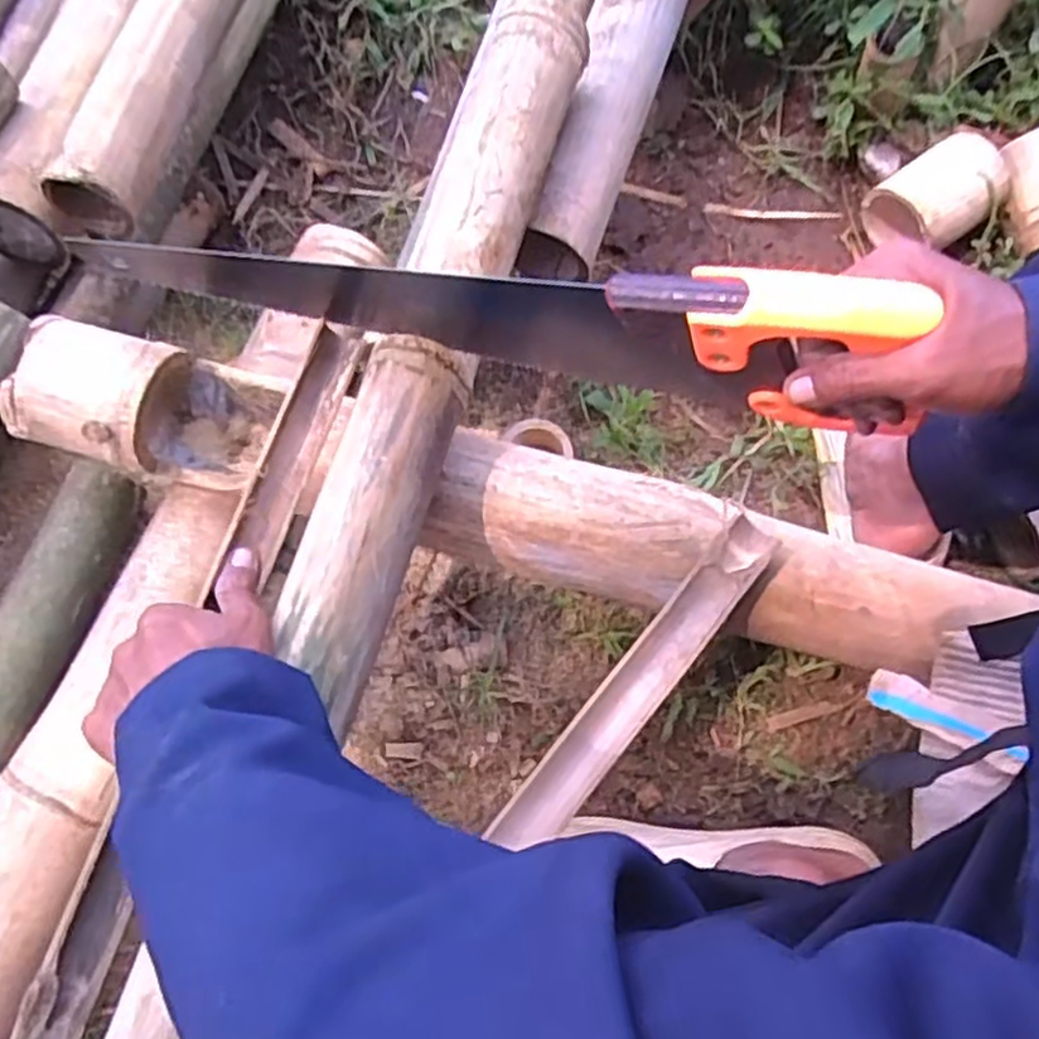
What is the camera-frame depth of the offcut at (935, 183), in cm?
75.2
